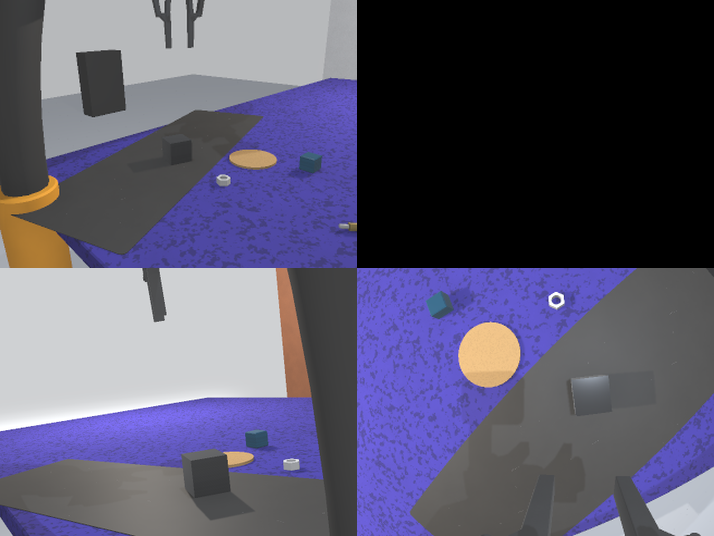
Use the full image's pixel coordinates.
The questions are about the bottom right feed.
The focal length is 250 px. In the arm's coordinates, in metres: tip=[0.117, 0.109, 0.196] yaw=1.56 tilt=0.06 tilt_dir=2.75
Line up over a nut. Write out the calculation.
Nut: pixel (556, 295)
Going straight down, the gripper lands at: (572, 415)
Offset right in the image ~ -0.025 m
Offset up in the image ~ 0.155 m
Image right, in the arm's axes = (cos(yaw), sin(yaw)) = (cos(1.56), sin(1.56)) = (0.011, 1.000)
Image up, in the arm's axes = (-sin(yaw), cos(yaw)) = (-1.000, 0.011)
Move = offset right * image right + offset up * image up = -0.025 * (0.011, 1.000) + 0.155 * (-1.000, 0.011) = (-0.155, -0.023) m
Target = tip + move = (0.117, 0.109) + (-0.155, -0.023) = (-0.038, 0.086) m
Length of the move = sqrt((-0.155)**2 + (-0.023)**2) = 0.157 m
Lined up before moving (within 0.02 m)? 0.157 >= 0.02, so no
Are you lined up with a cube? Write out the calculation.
Cube: pixel (591, 394)
Going straight down, the gripper lands at: (572, 415)
Offset right in the image ~ 0.020 m
Offset up in the image ~ 0.032 m
Image right, in the arm's axes = (cos(yaw), sin(yaw)) = (cos(1.56), sin(1.56)) = (0.011, 1.000)
Image up, in the arm's axes = (-sin(yaw), cos(yaw)) = (-1.000, 0.011)
Move = offset right * image right + offset up * image up = 0.020 * (0.011, 1.000) + 0.032 * (-1.000, 0.011) = (-0.032, 0.020) m
Target = tip + move = (0.117, 0.109) + (-0.032, 0.020) = (0.085, 0.129) m
Length of the move = sqrt((-0.032)**2 + 0.020**2) = 0.038 m
Lined up (within 0.02 m)? 0.038 >= 0.02, so no
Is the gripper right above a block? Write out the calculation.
Block: pixel (439, 305)
Going straight down, the gripper lands at: (572, 415)
Offset right in the image ~ -0.178 m
Offset up in the image ~ 0.144 m
Image right, in the arm's axes = (cos(yaw), sin(yaw)) = (cos(1.56), sin(1.56)) = (0.011, 1.000)
Image up, in the arm's axes = (-sin(yaw), cos(yaw)) = (-1.000, 0.011)
Move = offset right * image right + offset up * image up = -0.178 * (0.011, 1.000) + 0.144 * (-1.000, 0.011) = (-0.146, -0.176) m
Target = tip + move = (0.117, 0.109) + (-0.146, -0.176) = (-0.029, -0.067) m
Length of the move = sqrt((-0.146)**2 + (-0.176)**2) = 0.229 m
Lined up (within 0.02 m)? 0.229 >= 0.02, so no
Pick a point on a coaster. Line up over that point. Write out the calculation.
Coaster: pixel (489, 354)
Going straight down, the gripper lands at: (572, 415)
Offset right in the image ~ -0.111 m
Offset up in the image ~ 0.078 m
Image right, in the arm's axes = (cos(yaw), sin(yaw)) = (cos(1.56), sin(1.56)) = (0.011, 1.000)
Image up, in the arm's axes = (-sin(yaw), cos(yaw)) = (-1.000, 0.011)
Move = offset right * image right + offset up * image up = -0.111 * (0.011, 1.000) + 0.078 * (-1.000, 0.011) = (-0.079, -0.110) m
Target = tip + move = (0.117, 0.109) + (-0.079, -0.110) = (0.038, -0.001) m
Length of the move = sqrt((-0.079)**2 + (-0.110)**2) = 0.135 m
Lined up before moving (within 0.02 m)? 0.135 >= 0.02, so no
